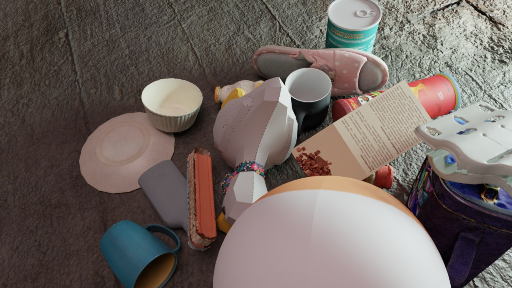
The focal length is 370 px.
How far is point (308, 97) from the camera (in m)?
0.65
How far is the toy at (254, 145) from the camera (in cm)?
60.7
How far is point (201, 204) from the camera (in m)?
0.57
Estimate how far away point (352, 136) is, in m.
0.55
